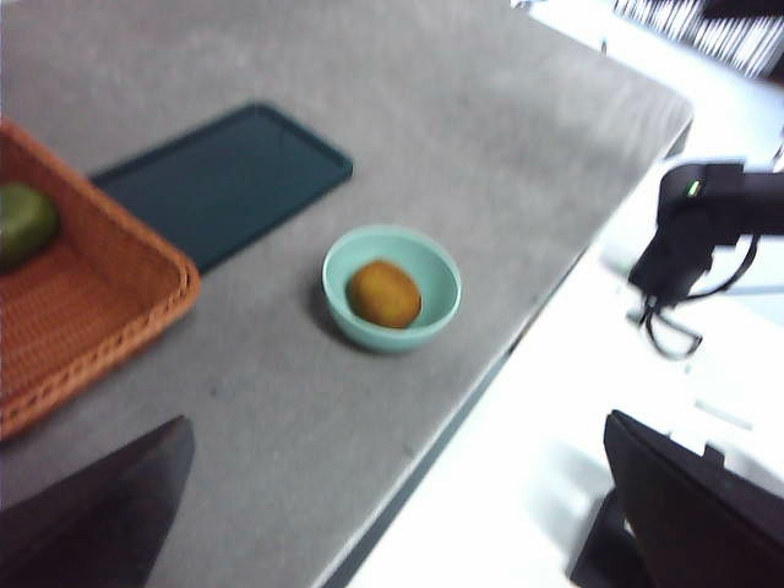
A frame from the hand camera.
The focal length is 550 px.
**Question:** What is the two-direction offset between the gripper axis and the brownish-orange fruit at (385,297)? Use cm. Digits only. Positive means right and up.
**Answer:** (-1.5, -9.8)

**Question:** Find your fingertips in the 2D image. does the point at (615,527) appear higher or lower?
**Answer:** lower

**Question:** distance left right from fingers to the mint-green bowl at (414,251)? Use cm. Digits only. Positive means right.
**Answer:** 1.1

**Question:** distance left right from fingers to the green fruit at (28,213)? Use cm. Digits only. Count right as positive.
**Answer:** -29.5

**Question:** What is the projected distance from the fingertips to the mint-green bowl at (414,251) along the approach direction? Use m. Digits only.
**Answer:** 0.394

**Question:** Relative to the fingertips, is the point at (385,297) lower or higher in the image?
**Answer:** higher

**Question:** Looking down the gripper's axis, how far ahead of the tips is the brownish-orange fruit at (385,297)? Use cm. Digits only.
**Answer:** 34.1

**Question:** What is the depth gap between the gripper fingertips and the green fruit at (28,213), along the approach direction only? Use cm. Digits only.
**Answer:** 33.1

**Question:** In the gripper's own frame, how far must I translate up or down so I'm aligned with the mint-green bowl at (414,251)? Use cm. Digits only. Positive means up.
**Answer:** -7.2

